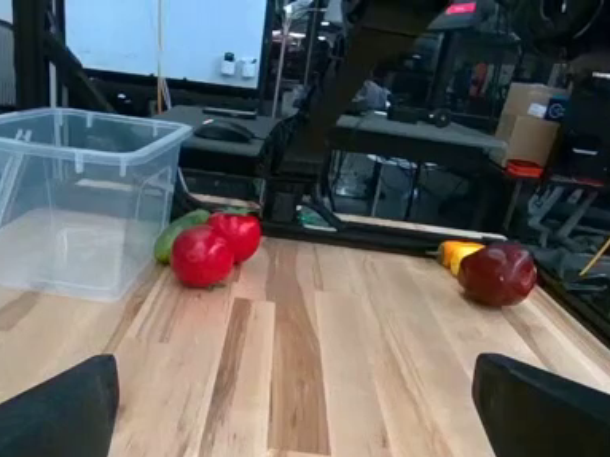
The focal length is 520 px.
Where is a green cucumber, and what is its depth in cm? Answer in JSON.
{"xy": [163, 253], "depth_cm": 59.6}
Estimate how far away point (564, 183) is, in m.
2.257
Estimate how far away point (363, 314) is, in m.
0.556
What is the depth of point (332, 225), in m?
0.788
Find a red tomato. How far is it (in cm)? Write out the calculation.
Pixel: (203, 253)
Opposite edges: (187, 229), (214, 284)
Size in pixels = sqrt((214 - 187)^2 + (284 - 229)^2) = 61 px
True size: about 6.5 cm
Depth = focal length * true size / size in pixels = 520 * 6.5 / 61 = 55.4 cm
